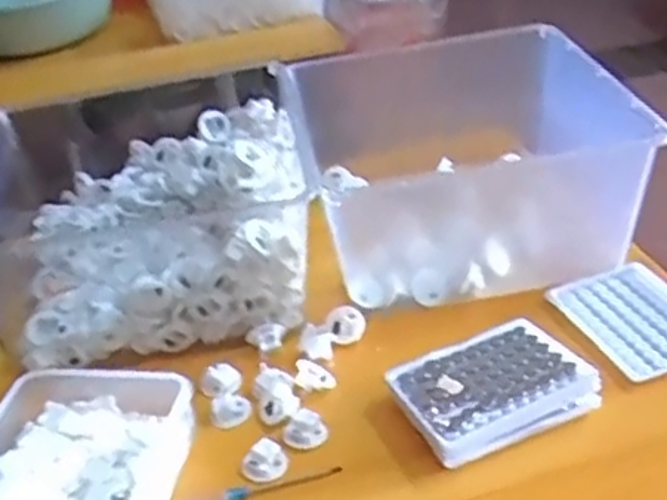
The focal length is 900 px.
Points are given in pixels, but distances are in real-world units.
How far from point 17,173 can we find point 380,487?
48.7cm

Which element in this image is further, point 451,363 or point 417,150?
point 417,150

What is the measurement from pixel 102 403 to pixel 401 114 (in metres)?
0.435

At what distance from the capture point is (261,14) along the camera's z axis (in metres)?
1.252

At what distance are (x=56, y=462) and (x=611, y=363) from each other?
418 mm

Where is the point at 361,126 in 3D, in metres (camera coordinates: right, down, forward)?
(0.030, -0.132, 0.953)

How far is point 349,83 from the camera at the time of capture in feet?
2.943

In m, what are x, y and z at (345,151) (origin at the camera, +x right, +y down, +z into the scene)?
(0.013, -0.109, 0.989)

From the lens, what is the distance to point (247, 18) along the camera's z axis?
48.39 inches

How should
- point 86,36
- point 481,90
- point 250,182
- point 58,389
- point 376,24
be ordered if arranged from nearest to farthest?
point 58,389 < point 250,182 < point 481,90 < point 86,36 < point 376,24

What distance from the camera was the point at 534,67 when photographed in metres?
0.891

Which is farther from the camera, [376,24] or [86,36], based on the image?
[376,24]

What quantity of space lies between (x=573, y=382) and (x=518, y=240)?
211 millimetres

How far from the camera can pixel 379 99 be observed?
3.018ft

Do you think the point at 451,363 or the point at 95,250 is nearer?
the point at 451,363

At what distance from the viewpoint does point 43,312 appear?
77.0cm

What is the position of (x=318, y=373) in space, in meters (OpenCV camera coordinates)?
(-0.012, 0.098, 0.710)

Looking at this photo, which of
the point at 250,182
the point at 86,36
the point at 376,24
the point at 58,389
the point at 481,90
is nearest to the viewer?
the point at 58,389

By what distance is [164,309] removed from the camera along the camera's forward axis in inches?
28.82

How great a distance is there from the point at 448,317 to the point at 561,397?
0.499ft

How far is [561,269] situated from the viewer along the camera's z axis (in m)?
0.821

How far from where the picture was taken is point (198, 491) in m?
0.636

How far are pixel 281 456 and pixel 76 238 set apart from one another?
30.8cm
